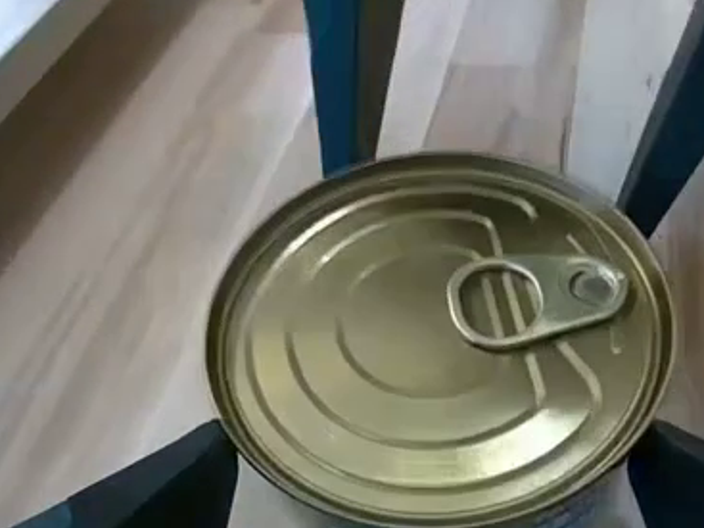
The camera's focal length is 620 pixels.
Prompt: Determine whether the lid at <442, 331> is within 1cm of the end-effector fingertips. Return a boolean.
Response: False

